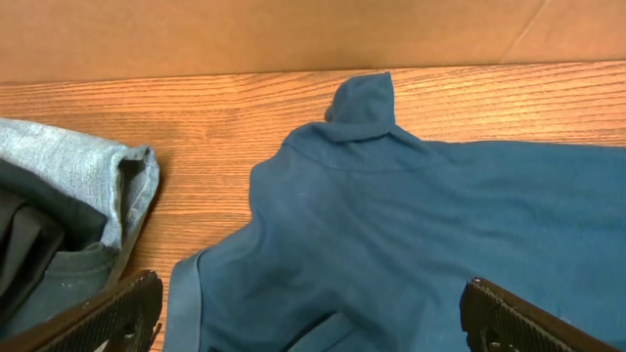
Input: Are the camera and the point at (293, 268) separated by more than 200 millimeters? True or false?
Output: True.
Input: From this vantage point, how far off is the point at (390, 144)?
Output: 312 millimeters.
Input: Check which of the point at (597, 257) and the point at (231, 77) is farther from the camera.
Output: The point at (231, 77).
Input: If I'm looking through this camera, how far away is the point at (559, 31)?
Output: 293 millimeters.
Input: what is distance of the point at (309, 144) to the camera
Output: 323 millimeters.
